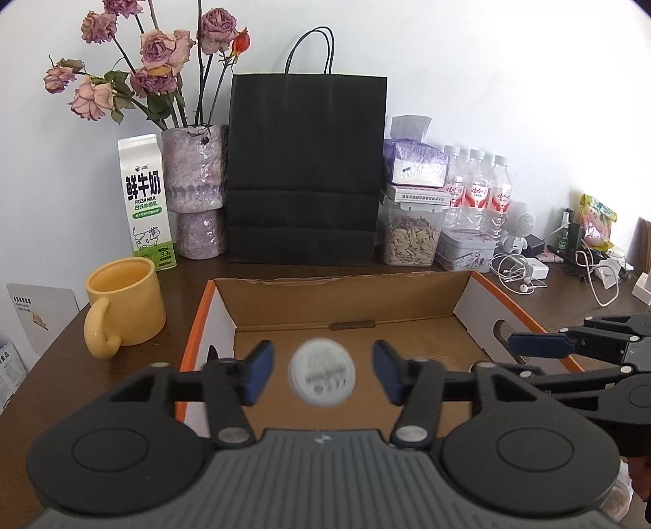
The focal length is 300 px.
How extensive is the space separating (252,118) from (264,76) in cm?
7.5

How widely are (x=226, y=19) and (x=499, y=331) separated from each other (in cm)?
54.3

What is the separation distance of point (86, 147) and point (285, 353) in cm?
66.3

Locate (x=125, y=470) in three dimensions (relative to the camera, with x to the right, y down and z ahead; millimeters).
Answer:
(-39, 39, 40)

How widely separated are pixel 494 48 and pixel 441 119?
23.8cm

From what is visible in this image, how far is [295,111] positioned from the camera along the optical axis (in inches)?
16.96

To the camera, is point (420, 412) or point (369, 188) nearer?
point (420, 412)

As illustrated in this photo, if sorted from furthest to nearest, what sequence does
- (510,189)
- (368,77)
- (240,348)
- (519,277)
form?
(510,189) > (519,277) > (368,77) > (240,348)

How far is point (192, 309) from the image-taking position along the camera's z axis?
0.383 m

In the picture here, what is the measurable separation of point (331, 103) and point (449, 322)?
37.0 cm

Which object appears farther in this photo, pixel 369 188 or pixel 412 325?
pixel 369 188

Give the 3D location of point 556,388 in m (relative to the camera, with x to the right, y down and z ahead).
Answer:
(0.107, 0.054, 0.101)

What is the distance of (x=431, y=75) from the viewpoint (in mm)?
486

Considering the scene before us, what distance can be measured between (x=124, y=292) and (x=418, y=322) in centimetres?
35.4

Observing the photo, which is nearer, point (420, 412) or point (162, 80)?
point (420, 412)

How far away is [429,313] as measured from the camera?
38.3 cm

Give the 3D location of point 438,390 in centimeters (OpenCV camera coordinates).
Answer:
(3.3, 3.4, 7.9)

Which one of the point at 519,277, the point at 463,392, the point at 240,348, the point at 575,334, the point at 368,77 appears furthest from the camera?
the point at 519,277

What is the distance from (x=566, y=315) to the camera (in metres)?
0.394

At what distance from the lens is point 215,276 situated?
0.475 m

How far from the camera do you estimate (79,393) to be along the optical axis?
0.727ft

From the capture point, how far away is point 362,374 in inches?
11.63

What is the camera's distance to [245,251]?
1.702ft
